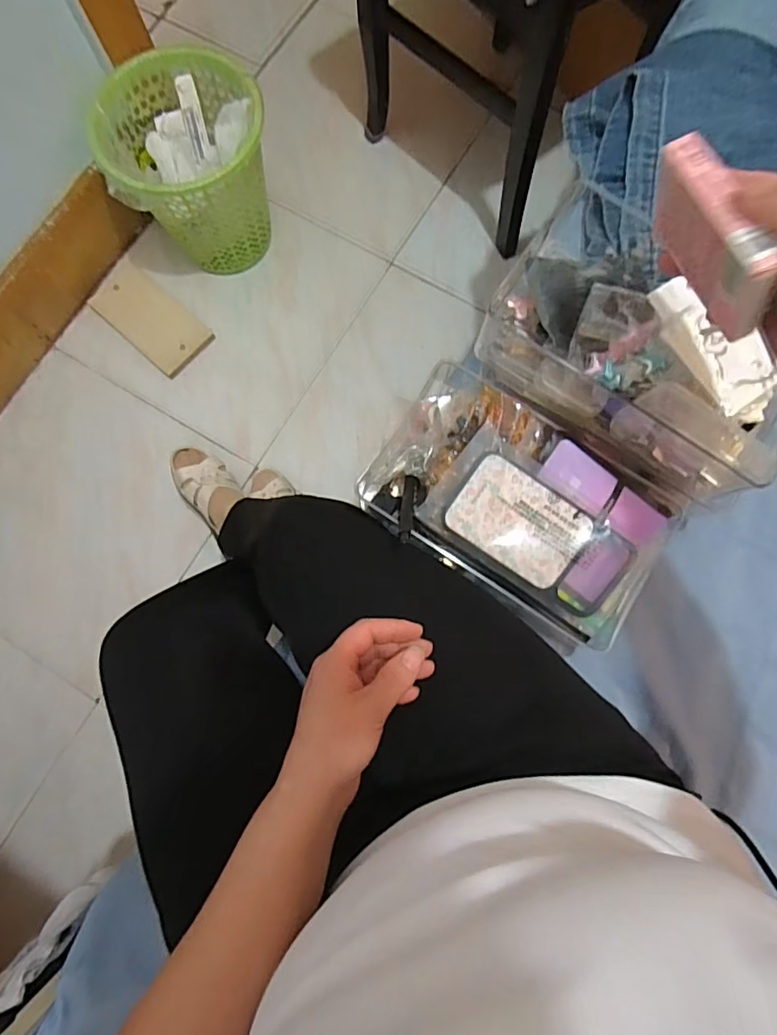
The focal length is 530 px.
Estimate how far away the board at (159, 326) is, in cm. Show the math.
Opposite edges: (106, 278), (194, 358)
True span ~ 23.7 cm
Span in the image = sqrt((194 - 106)**2 + (358 - 278)**2) = 119 px
Distance from the camera = focal length * true span / span in the image = 530 * 23.7 / 119 = 105.6 cm
